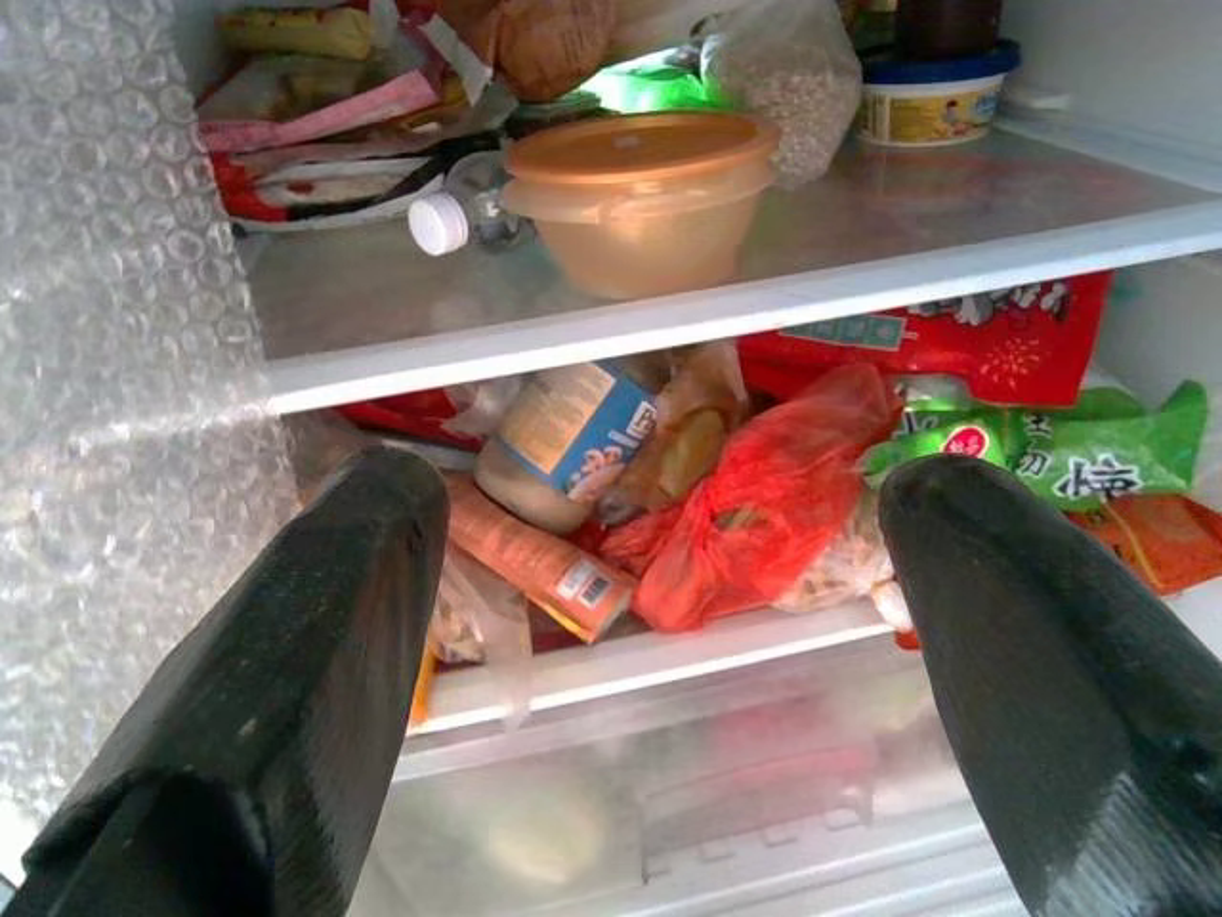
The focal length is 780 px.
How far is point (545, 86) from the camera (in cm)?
49.2
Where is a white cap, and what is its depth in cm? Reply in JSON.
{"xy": [449, 220], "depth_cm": 38.0}
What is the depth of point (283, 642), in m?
0.061
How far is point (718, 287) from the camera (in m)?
0.345
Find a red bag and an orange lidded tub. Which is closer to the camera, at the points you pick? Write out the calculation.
Red bag: at (764, 507), depth: about 44.7 cm
Orange lidded tub: at (638, 184), depth: about 30.9 cm
Depths: 30.9 < 44.7
Closer: orange lidded tub
